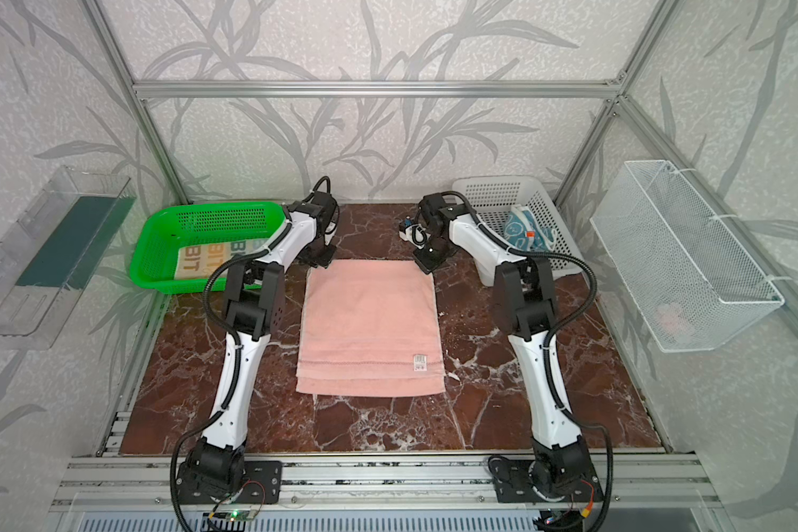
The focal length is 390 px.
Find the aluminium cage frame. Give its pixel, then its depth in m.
(145, 92), 0.955 m
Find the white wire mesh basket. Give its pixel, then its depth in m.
(685, 299), 0.785 m
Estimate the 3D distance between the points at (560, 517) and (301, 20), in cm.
115.1
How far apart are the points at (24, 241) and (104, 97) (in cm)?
38.9
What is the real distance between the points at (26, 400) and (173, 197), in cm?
66.3
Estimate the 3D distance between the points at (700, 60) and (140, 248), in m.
1.318
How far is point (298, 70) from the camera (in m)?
0.950
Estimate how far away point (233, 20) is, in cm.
86.7
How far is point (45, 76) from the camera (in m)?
0.725
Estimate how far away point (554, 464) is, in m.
0.651
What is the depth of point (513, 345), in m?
0.687
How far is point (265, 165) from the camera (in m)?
1.173
